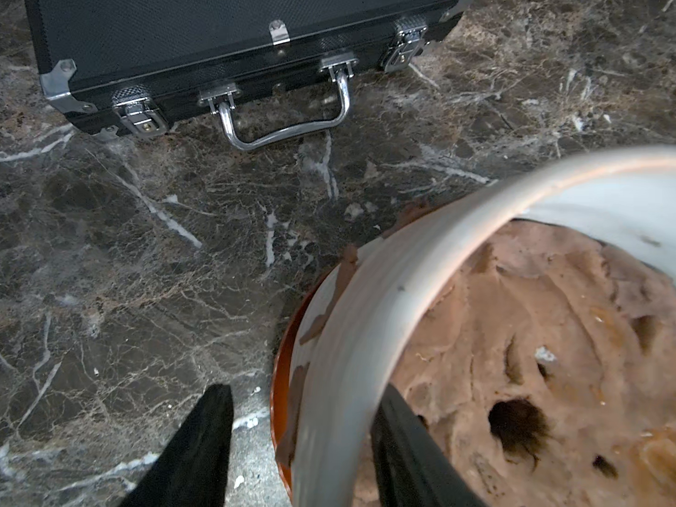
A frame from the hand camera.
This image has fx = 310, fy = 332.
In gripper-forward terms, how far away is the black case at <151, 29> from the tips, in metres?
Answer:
Approx. 0.166 m
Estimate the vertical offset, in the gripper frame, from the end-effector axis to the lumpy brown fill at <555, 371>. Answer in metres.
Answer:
Down: 0.024 m
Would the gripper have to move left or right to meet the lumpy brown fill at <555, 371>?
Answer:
Right
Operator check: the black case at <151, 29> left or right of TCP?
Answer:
Left
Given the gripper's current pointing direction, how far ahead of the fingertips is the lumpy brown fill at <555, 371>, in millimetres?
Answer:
Approx. 28 mm
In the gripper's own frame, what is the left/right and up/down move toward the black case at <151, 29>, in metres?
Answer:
Left: 0.094 m and up: 0.100 m
